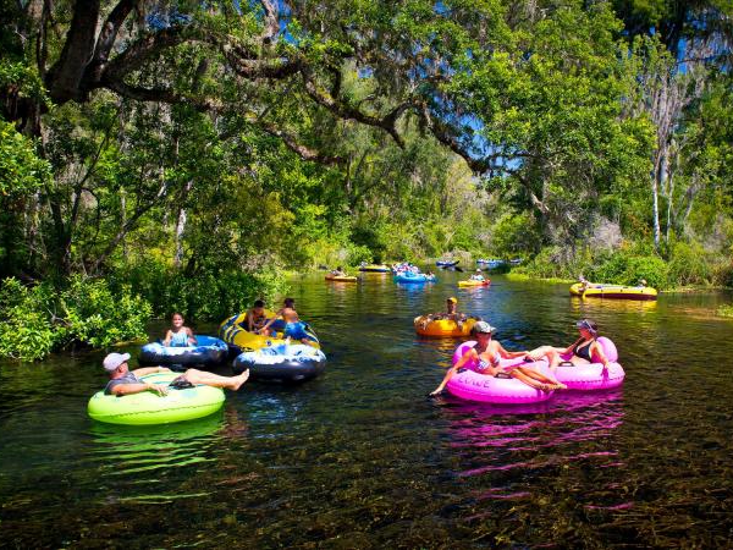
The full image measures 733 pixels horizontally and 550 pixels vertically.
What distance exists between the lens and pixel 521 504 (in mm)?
6213

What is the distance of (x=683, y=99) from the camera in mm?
37101

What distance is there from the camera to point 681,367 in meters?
12.4

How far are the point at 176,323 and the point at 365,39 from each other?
7951 millimetres

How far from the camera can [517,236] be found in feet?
158

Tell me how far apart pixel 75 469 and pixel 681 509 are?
6.26 metres

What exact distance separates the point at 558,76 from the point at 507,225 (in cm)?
3791

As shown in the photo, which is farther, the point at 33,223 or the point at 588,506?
the point at 33,223

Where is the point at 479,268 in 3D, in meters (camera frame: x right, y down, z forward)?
(9.69, -0.58, 54.74)

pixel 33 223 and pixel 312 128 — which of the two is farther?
pixel 312 128

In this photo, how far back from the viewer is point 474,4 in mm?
16032

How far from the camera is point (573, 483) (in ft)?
22.0

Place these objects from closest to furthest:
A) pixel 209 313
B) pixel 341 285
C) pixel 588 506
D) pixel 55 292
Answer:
pixel 588 506, pixel 55 292, pixel 209 313, pixel 341 285

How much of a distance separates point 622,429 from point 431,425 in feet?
8.29

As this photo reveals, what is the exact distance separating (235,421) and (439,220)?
62199 mm

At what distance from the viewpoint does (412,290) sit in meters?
32.0

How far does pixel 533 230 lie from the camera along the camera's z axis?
146 feet

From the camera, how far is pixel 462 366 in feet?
34.0

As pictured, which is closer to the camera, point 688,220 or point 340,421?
point 340,421

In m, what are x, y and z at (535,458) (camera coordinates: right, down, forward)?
(1.96, 2.13, 7.41)

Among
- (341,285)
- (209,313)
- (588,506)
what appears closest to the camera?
(588,506)

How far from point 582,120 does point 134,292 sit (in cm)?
1224

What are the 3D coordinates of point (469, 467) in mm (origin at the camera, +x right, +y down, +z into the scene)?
(1154, 2149, 7139)
